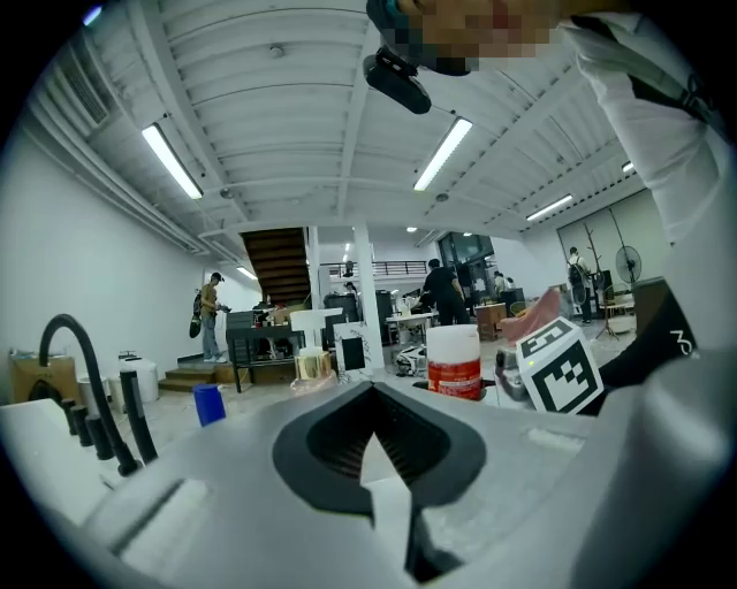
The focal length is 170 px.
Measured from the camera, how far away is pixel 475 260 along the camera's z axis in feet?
15.762

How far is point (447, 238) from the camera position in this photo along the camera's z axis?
5.036m

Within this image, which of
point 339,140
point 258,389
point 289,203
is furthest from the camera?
point 289,203

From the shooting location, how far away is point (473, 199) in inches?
101.46

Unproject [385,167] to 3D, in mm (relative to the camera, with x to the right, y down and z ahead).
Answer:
(205, -1714, 2022)

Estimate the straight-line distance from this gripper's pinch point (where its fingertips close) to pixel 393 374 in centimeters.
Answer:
237.4

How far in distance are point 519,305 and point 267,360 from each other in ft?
15.708

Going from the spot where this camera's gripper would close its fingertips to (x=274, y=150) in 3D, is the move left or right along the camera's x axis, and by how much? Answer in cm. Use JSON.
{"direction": "left", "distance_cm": 109.2}

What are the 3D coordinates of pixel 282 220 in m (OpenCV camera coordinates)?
(-1.452, -1.239, 2.583)

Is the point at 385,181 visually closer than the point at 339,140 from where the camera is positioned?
No

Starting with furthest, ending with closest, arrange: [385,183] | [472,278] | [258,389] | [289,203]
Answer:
[472,278], [289,203], [385,183], [258,389]

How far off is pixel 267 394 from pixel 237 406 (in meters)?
0.410

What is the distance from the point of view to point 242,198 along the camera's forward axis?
82.03 inches

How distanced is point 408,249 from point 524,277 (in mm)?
3490

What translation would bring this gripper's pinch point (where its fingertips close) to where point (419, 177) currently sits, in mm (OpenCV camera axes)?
(620, -1531, 1793)

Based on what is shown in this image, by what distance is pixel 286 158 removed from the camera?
1.642 meters

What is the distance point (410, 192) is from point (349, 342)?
8.216 feet

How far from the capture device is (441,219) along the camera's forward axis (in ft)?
10.928

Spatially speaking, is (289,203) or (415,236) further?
(415,236)

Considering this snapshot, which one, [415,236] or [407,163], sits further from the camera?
[415,236]

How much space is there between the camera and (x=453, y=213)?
3.175m

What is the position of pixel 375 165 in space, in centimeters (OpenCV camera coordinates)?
(8.0, -171.2, 197.5)

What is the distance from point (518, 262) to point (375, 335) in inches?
184.28

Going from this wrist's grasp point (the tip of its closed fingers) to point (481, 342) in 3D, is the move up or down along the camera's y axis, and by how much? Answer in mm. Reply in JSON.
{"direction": "down", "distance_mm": 941}

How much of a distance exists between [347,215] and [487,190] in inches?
100.77

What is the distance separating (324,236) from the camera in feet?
15.381

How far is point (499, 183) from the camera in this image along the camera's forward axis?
2.241 m
